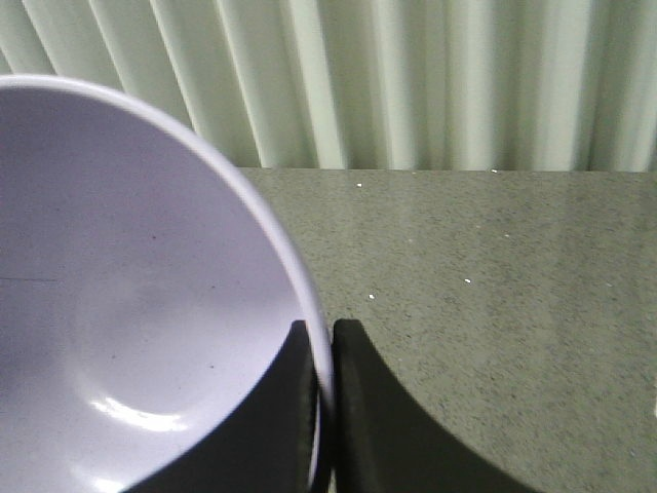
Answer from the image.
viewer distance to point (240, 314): 0.162 meters
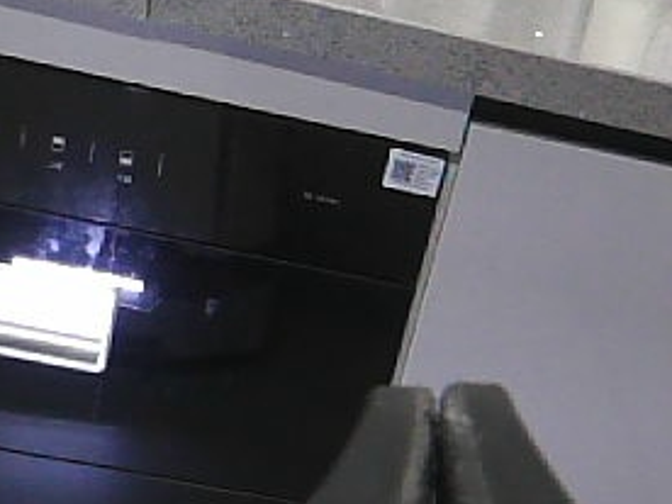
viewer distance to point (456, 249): 0.897 meters
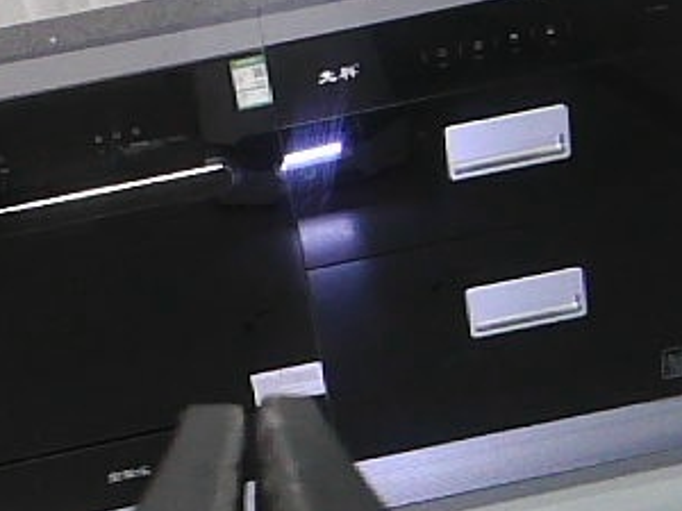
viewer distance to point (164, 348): 1.538 meters
